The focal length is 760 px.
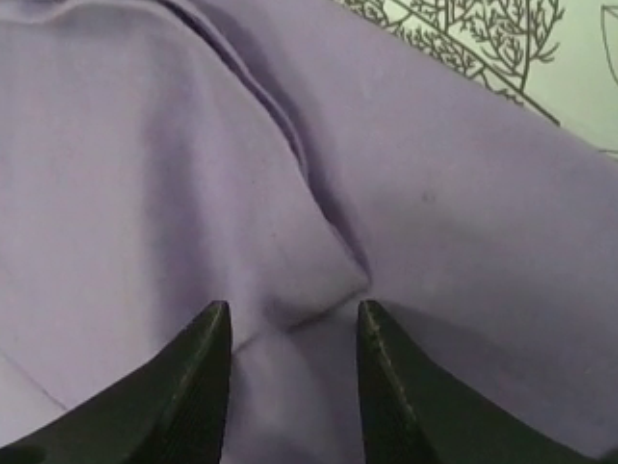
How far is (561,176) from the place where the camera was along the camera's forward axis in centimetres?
12.6

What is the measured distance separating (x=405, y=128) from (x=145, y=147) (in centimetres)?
6.5

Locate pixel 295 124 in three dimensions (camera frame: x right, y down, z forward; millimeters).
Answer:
(-3, -22, 154)

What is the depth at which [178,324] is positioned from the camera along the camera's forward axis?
0.170 metres

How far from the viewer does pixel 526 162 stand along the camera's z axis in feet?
0.424

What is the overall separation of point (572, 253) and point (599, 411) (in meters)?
0.026

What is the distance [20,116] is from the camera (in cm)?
20.3

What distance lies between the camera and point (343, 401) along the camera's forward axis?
0.150m

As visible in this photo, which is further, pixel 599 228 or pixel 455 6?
pixel 455 6

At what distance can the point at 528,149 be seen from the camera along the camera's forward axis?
130 millimetres

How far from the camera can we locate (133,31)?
177mm

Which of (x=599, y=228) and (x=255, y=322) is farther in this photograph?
(x=255, y=322)

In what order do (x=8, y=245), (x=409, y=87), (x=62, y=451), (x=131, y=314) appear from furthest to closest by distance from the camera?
(x=8, y=245), (x=131, y=314), (x=409, y=87), (x=62, y=451)

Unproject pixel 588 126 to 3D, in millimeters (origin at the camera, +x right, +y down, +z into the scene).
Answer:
(48, -18, 130)

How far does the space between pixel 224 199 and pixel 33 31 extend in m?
0.077

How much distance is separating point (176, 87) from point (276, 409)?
7.5 cm

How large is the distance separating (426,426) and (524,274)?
0.167 ft

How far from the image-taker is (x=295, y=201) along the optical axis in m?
0.150

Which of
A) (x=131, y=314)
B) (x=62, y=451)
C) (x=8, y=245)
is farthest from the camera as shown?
(x=8, y=245)

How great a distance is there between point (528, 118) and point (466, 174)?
0.56 inches

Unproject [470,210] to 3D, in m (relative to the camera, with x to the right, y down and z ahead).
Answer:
(0.028, -0.004, 0.133)

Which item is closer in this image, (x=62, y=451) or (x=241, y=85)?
(x=62, y=451)

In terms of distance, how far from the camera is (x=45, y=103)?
0.197 m
